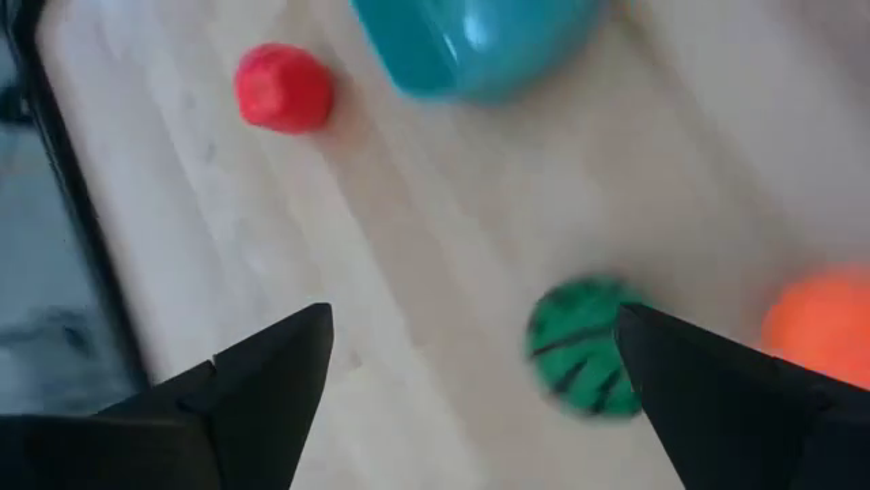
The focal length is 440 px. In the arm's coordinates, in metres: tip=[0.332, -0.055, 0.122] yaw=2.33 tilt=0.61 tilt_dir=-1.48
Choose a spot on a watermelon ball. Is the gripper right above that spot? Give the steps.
Watermelon ball: at (587, 364)
Spot straight below the gripper: (560, 296)
Offset right in the picture: about 0.013 m
Offset up in the picture: about -0.024 m
Picture right, in the arm's axes = (cos(yaw), sin(yaw)) = (cos(2.33), sin(2.33)) = (-0.688, 0.725)
Picture up, in the arm's axes = (-sin(yaw), cos(yaw)) = (-0.725, -0.688)
Move = offset right * picture right + offset up * picture up = 0.013 * (-0.688, 0.725) + (-0.024) * (-0.725, -0.688) = (0.008, 0.026) m
Goal = tip + move = (0.332, -0.055) + (0.008, 0.026) = (0.340, -0.029) m
Length of the move = sqrt(0.008^2 + 0.026^2) = 0.027 m
Lined up (within 0.02 m)? 0.027 >= 0.02, so no
